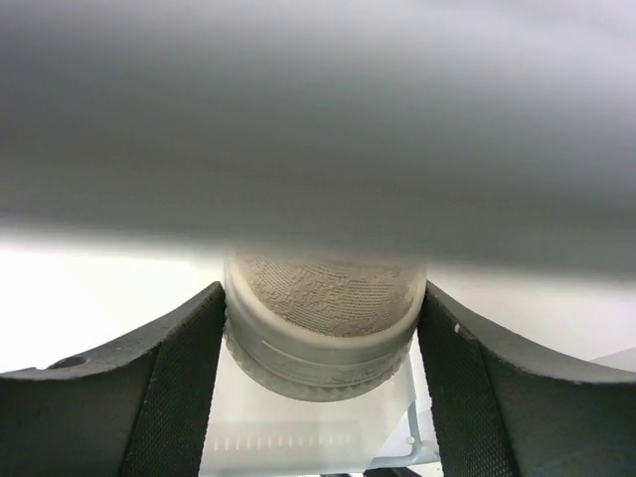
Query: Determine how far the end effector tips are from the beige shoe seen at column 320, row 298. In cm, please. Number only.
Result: 4.6
